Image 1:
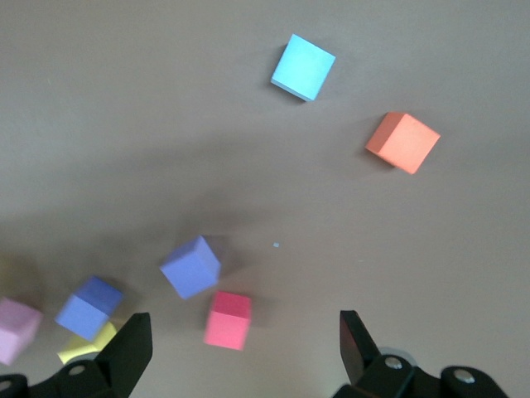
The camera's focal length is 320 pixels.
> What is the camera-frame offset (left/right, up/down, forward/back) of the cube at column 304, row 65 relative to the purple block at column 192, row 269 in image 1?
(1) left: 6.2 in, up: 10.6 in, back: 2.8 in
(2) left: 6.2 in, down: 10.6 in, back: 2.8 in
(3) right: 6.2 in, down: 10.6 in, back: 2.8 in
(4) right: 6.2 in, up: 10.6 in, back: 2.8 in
4
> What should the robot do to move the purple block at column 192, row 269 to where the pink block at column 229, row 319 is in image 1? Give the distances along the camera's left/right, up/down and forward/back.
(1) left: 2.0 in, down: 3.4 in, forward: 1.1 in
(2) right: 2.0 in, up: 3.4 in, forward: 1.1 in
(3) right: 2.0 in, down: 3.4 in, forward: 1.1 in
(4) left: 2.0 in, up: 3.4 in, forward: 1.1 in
3
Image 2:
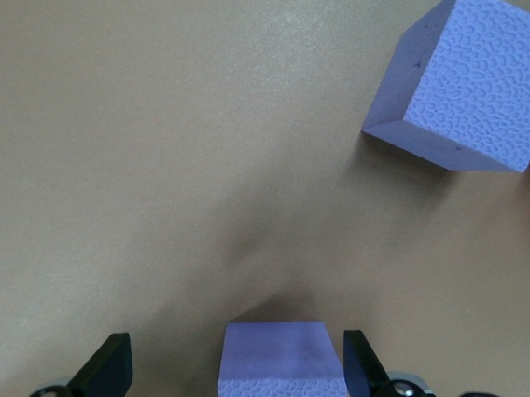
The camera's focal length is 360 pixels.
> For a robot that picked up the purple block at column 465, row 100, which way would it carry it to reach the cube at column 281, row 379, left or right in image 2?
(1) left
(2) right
1
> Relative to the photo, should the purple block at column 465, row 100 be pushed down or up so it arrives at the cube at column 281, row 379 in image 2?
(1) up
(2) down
2
